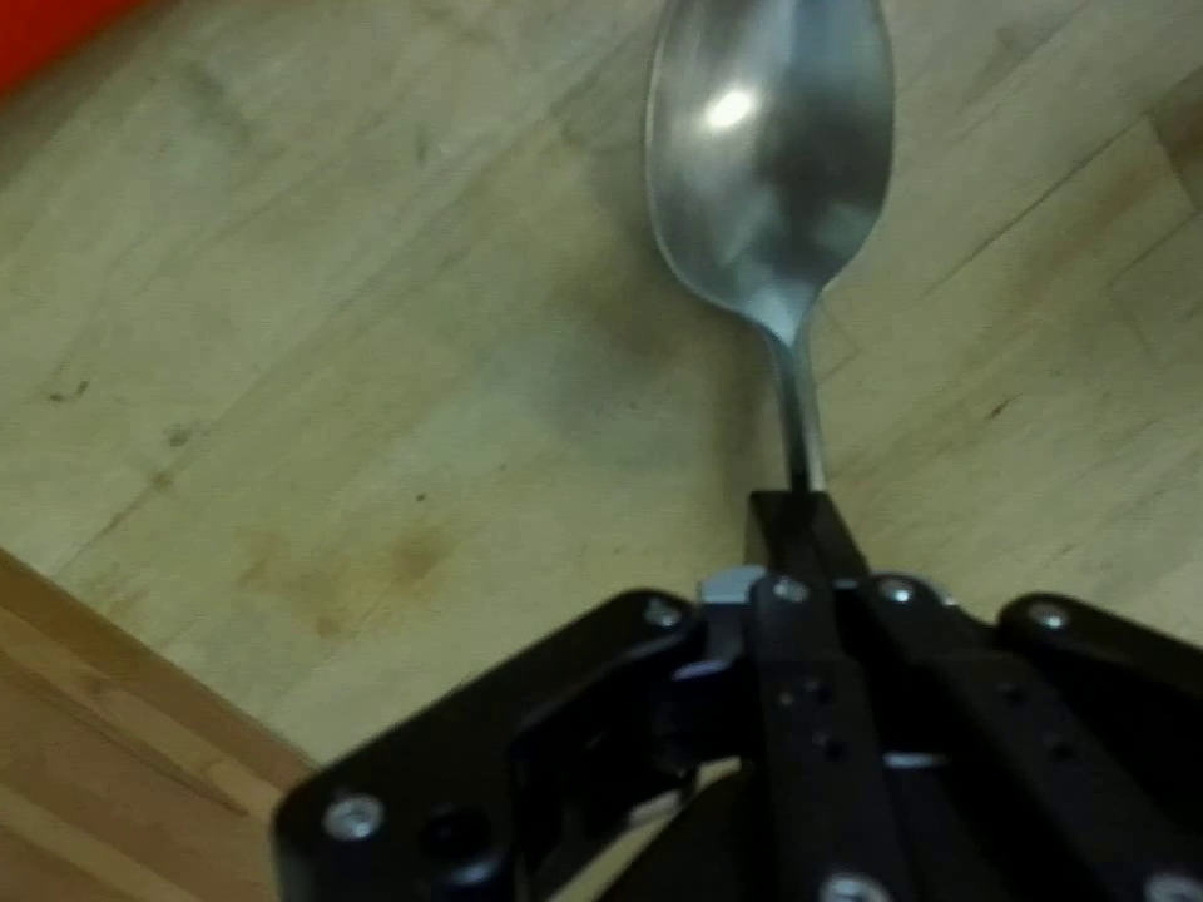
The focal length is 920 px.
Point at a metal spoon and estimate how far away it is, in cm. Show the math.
Position in the image: (770, 104)
Edges: (659, 245), (860, 245)
Span in pixels = 860 - 659 = 201 px
Real span ≈ 3.3 cm
Distance from the camera = focal length · real span / span in pixels = 920 · 3.3 / 201 = 15.1 cm
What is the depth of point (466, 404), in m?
0.17
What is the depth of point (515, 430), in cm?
17.0
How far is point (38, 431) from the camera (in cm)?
15.8
